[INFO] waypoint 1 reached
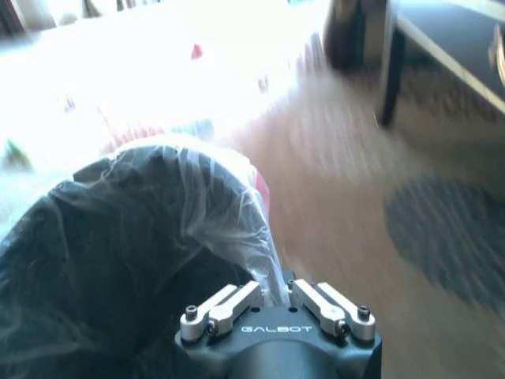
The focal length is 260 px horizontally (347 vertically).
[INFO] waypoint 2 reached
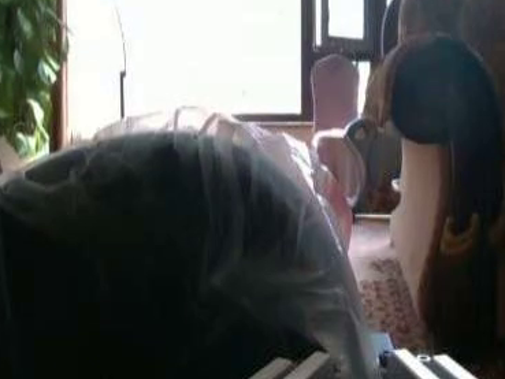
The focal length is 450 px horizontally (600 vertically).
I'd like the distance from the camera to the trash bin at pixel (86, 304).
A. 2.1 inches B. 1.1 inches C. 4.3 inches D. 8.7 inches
D.
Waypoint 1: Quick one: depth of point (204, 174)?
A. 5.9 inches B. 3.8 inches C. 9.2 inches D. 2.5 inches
C.
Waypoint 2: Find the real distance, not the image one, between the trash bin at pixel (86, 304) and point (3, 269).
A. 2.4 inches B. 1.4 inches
B.
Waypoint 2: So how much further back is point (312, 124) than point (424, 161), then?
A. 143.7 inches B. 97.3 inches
B.
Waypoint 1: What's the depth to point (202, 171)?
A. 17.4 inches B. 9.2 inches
B.
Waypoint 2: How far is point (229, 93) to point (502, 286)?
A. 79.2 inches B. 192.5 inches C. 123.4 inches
C.
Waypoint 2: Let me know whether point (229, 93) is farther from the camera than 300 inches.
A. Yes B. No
B.
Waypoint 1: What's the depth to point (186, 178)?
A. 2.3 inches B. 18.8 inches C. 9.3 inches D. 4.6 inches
C.
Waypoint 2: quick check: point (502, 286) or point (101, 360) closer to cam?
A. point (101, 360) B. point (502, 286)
A.
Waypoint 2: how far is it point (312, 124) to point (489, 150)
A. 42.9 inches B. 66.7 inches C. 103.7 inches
C.
